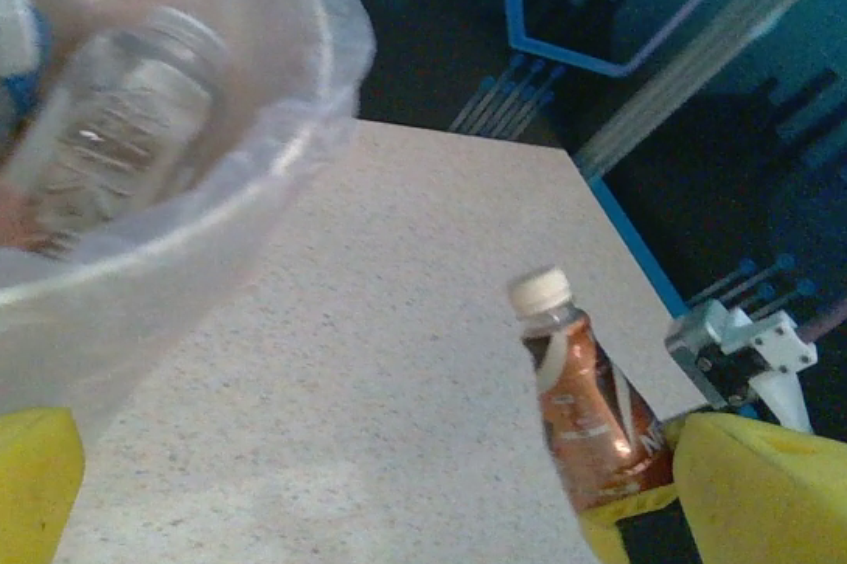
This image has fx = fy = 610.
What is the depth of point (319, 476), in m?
0.422
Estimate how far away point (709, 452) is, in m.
0.084
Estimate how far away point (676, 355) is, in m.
0.275
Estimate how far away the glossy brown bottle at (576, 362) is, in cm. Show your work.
Physical span: about 11.7 cm
Edges: (542, 270), (626, 496)
Apparent span = sqrt((626 - 542)^2 + (496 - 270)^2) = 241 px
Depth = focal length * physical span / apparent span = 610 * 11.7 / 241 = 29.6 cm
